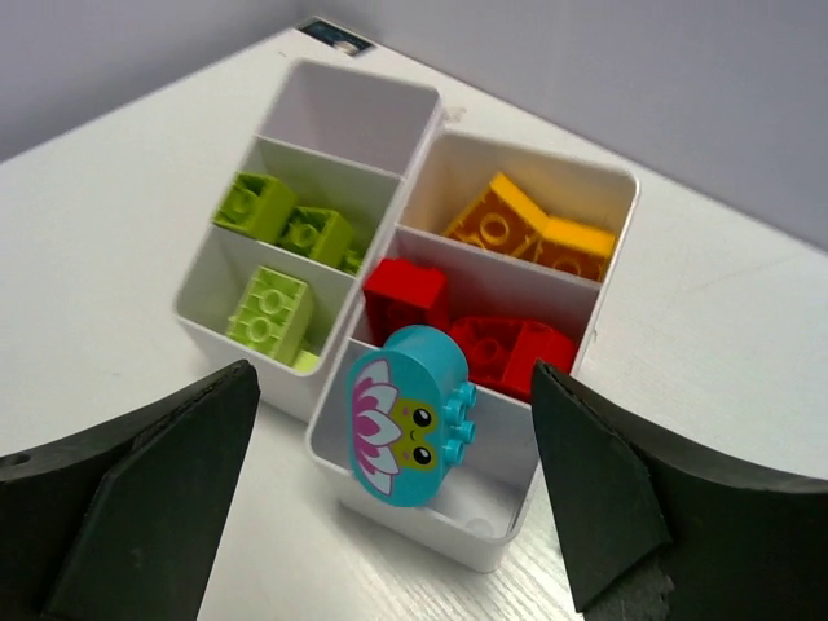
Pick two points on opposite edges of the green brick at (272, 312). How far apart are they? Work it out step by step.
True size ≈ 3.8 cm
Endpoints: (243, 299), (306, 328)
Apparent size = √((306 − 243)² + (328 − 299)²) = 69 px
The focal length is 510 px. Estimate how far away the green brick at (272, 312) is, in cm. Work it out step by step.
Distance = focal length × true size / apparent size = 510 × 3.8 / 69 = 28.1 cm
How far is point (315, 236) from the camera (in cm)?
26.3
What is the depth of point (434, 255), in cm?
22.9
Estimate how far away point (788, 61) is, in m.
0.305
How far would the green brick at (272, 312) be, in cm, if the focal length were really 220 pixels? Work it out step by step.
Distance = focal length × true size / apparent size = 220 × 3.8 / 69 = 12.1 cm
